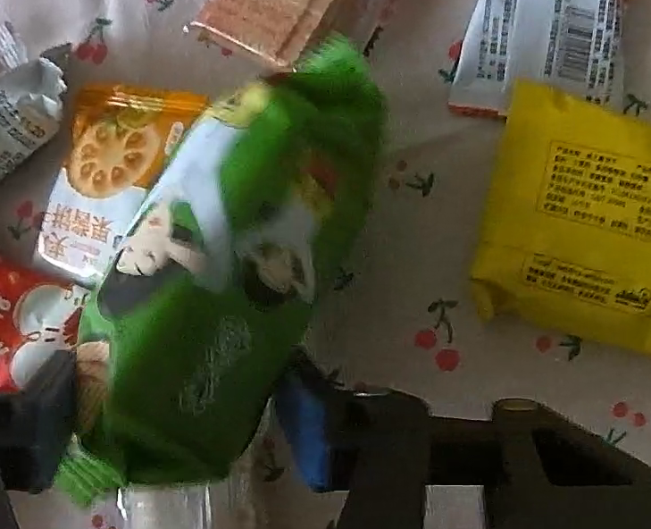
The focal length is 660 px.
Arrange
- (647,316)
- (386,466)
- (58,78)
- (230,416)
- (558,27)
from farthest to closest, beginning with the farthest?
1. (58,78)
2. (558,27)
3. (647,316)
4. (230,416)
5. (386,466)

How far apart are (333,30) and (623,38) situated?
0.09 metres

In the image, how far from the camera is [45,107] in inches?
7.58

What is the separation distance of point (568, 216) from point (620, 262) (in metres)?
0.02

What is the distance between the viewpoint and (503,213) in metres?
0.16

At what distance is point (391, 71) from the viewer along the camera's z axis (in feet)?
0.62

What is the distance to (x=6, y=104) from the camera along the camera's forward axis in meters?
0.19

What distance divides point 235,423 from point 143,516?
2.72 inches

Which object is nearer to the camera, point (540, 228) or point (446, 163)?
point (540, 228)

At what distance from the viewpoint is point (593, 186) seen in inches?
5.96

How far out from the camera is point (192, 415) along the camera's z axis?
11.1cm

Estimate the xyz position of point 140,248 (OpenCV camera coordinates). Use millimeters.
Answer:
(-32, -3, 112)

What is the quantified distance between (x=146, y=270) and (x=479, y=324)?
0.319 feet

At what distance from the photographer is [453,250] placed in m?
0.18

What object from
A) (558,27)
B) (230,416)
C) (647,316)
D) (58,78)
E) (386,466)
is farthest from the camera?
(58,78)

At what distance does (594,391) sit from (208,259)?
4.38 inches

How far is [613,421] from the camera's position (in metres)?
0.16

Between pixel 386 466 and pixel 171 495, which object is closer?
pixel 386 466

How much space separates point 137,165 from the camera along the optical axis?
7.33 inches

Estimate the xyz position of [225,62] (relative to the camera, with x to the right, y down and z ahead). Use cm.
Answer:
(-3.1, -6.4, 20.4)

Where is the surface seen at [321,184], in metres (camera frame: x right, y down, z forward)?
(-0.001, -0.015, 0.122)

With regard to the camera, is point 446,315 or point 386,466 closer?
point 386,466

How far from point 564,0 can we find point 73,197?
15.8 cm
